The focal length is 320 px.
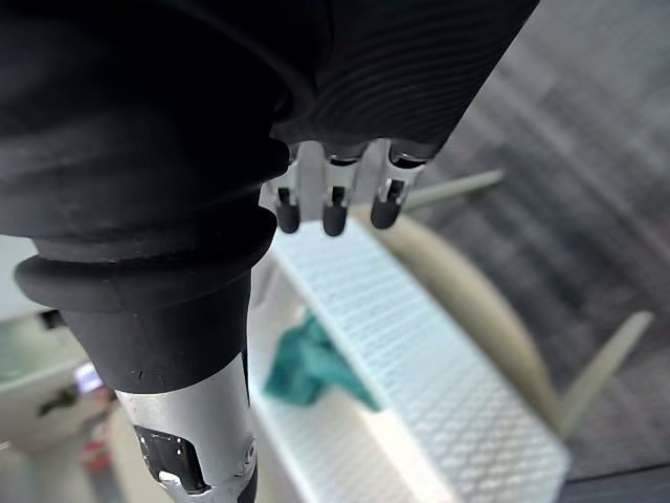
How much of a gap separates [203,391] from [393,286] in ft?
1.002

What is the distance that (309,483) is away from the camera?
1.348 feet

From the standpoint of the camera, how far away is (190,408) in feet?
0.230

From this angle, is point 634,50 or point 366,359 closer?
point 366,359

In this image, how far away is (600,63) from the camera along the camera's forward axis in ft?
1.498

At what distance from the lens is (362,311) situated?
12.61 inches

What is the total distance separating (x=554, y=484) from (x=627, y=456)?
1.599 feet

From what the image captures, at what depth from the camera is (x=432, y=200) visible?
545 mm

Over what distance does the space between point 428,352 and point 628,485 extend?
1.767 ft

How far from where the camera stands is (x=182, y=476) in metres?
0.077

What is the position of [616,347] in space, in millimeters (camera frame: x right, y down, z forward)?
(427, 121, 458)

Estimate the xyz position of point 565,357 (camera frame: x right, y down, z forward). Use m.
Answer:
(0.461, 0.179, 0.603)

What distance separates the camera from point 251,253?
0.204 feet

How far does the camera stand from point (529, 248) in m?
0.600

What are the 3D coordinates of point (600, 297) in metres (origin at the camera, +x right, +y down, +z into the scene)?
(0.472, 0.056, 0.538)

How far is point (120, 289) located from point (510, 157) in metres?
0.680

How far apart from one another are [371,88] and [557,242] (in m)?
0.634

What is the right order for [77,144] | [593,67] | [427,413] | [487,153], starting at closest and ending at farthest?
[77,144]
[427,413]
[593,67]
[487,153]

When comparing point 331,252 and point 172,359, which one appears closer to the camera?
point 172,359

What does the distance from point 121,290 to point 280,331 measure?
42.3 centimetres

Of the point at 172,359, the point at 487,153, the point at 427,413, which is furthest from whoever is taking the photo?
the point at 487,153

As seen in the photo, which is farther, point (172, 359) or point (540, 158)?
point (540, 158)

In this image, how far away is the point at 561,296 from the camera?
58.1cm
